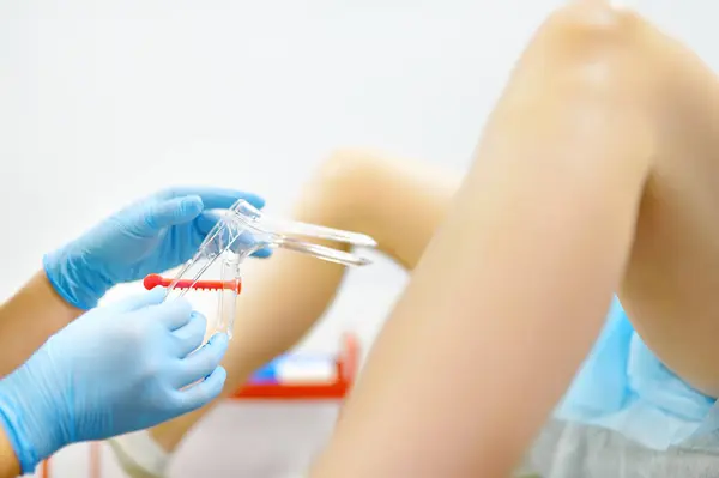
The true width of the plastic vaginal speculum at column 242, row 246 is 3.8 inches.
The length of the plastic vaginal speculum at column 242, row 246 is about 6.6 inches.
